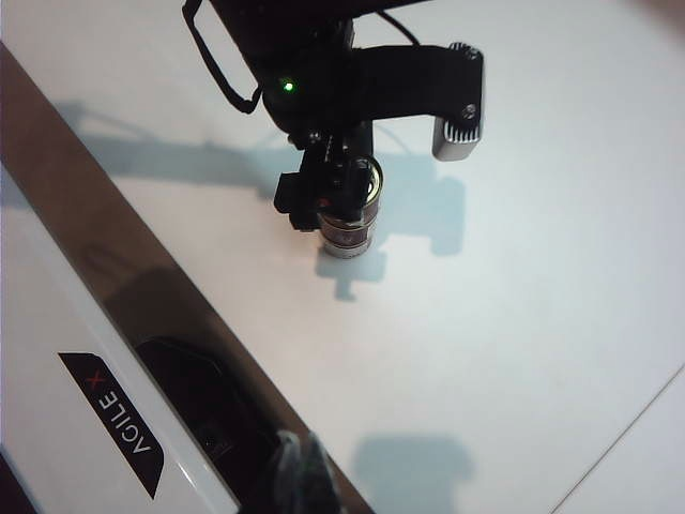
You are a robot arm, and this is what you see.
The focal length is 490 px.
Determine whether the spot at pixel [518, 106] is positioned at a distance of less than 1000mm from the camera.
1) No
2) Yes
2
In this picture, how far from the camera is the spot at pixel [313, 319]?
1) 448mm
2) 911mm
1
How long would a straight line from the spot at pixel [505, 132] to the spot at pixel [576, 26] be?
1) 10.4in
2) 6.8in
2
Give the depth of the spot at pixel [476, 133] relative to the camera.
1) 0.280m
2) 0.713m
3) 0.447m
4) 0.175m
1
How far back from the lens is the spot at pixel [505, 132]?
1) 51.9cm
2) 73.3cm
1
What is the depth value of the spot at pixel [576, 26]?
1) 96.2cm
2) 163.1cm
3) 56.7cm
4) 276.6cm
3
